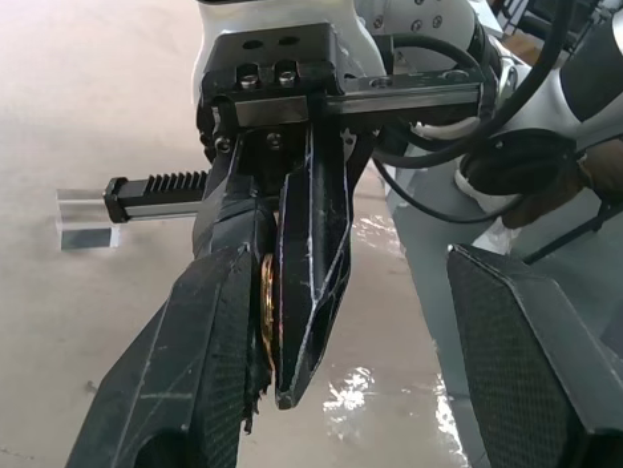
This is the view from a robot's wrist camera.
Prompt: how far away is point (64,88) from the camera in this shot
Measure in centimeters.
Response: 37.4 cm

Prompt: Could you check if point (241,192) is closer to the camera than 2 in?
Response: no

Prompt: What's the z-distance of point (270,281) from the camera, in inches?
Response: 4.0 in

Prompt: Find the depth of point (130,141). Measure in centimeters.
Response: 34.9 cm

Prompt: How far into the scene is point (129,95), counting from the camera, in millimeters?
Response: 397 mm

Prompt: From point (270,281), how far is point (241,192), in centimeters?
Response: 3.5 cm

